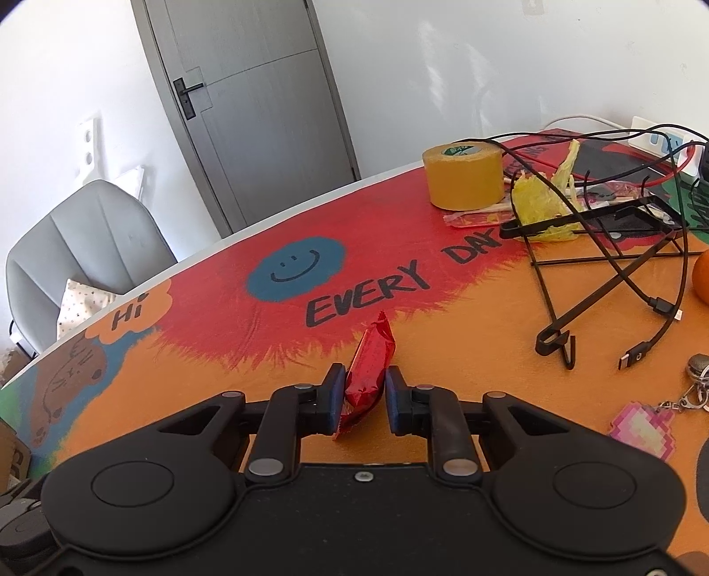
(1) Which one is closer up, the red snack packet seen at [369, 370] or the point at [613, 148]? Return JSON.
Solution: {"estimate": "red snack packet seen at [369, 370]"}
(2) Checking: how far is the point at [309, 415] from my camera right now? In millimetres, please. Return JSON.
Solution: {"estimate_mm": 90}
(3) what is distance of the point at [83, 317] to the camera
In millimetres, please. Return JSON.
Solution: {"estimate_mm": 575}
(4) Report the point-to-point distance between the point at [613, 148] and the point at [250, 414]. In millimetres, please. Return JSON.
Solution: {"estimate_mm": 554}
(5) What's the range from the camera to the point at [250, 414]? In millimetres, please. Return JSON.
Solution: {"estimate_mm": 87}
